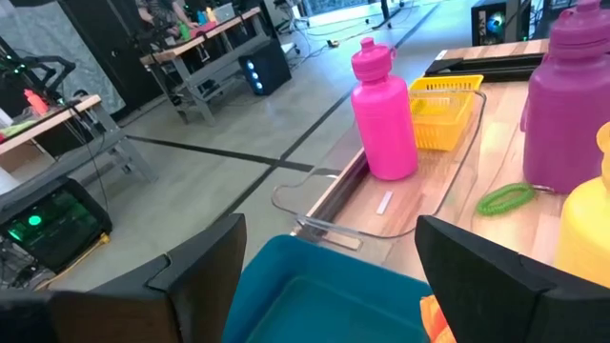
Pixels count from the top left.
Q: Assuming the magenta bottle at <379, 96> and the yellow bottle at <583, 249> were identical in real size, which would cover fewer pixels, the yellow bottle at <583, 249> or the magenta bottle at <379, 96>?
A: the magenta bottle
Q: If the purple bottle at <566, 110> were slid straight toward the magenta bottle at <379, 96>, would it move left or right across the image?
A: left
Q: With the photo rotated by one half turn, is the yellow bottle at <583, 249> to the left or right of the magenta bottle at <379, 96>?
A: left
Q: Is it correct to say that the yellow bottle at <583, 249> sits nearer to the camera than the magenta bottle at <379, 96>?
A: yes
